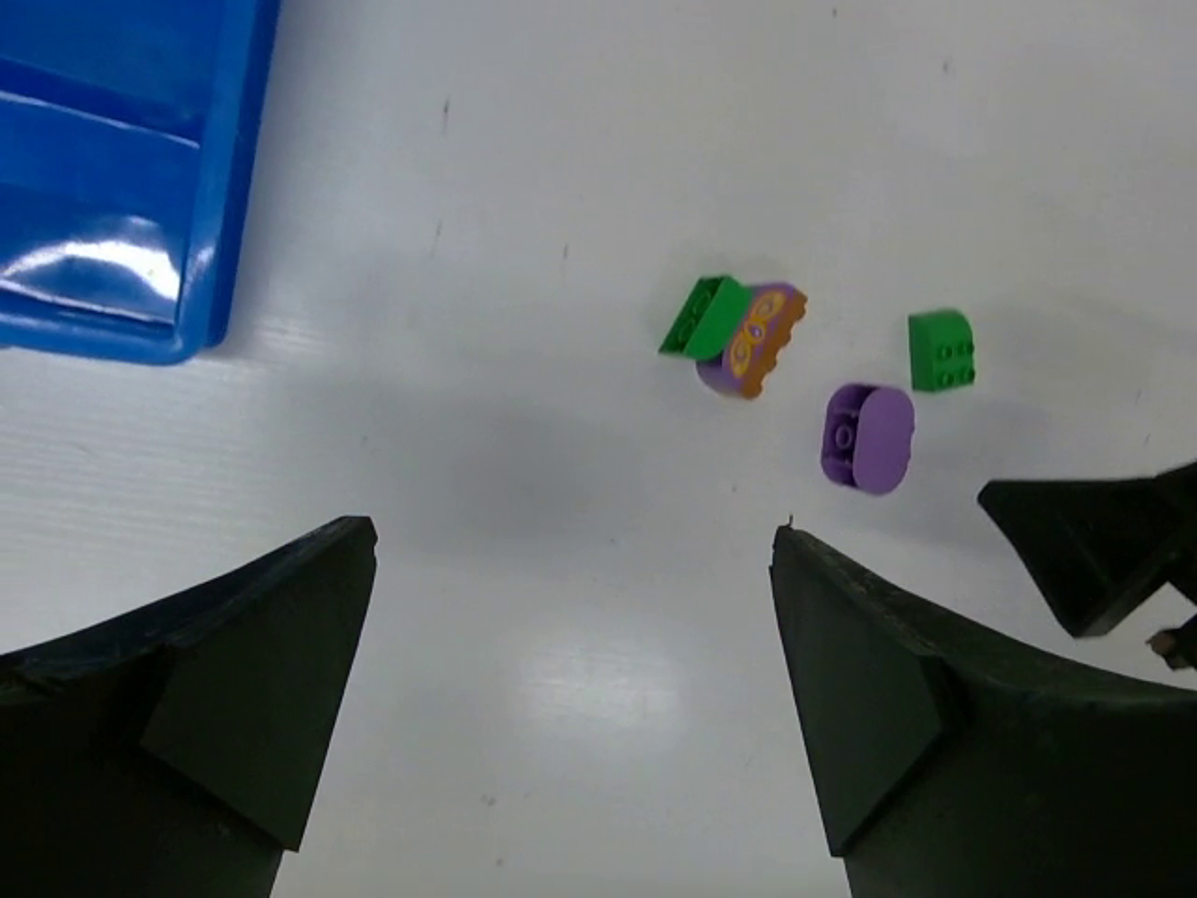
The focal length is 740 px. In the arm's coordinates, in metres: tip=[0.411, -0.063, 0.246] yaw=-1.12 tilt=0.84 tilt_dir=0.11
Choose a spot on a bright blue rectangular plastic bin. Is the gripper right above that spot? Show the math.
Bright blue rectangular plastic bin: pixel (131, 98)
Where the gripper would land: (423, 441)
Offset right in the image ~ -0.117 m
Offset up in the image ~ 0.146 m
Image right, in the arm's axes = (cos(yaw), sin(yaw)) = (cos(-1.12), sin(-1.12)) = (0.436, -0.900)
Image up, in the arm's axes = (-sin(yaw), cos(yaw)) = (0.900, 0.436)
Move = offset right * image right + offset up * image up = -0.117 * (0.436, -0.900) + 0.146 * (0.900, 0.436) = (0.080, 0.169) m
Goal = tip + move = (0.411, -0.063) + (0.080, 0.169) = (0.491, 0.106) m
Length of the move = sqrt(0.080**2 + 0.169**2) = 0.187 m
Lined up (within 0.02 m)? 0.187 >= 0.02, so no
